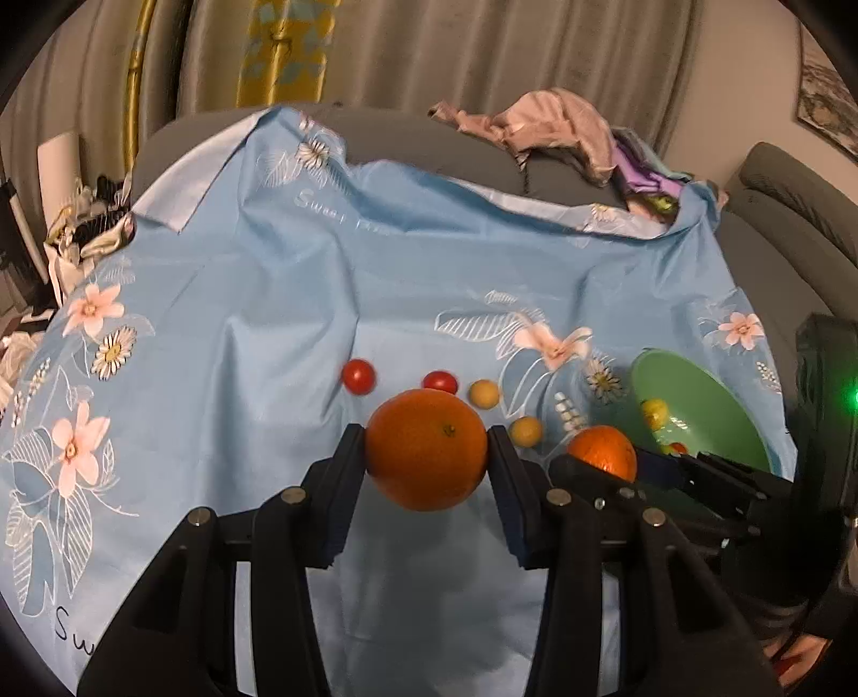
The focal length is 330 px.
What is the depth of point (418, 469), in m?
0.097
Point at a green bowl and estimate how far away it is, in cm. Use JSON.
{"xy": [707, 420], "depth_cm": 27.2}
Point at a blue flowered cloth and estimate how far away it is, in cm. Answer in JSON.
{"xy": [183, 383], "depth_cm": 22.5}
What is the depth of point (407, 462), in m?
0.098
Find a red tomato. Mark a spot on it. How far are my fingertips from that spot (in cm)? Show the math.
Where the fingertips would meet: at (429, 436), depth ≈ 13.1 cm
Red tomato: at (359, 373), depth ≈ 25.7 cm
Forward = object depth - fingertip depth = 25.7 - 13.1 = 12.6 cm
Right of the fingertips ≈ -5.6 cm
Down from the fingertips ≈ -1.7 cm
Distance = √(forward² + right² + down²) = √(12.6² + (-5.6)² + (-1.7)²) = 13.9 cm
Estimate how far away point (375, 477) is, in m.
0.105
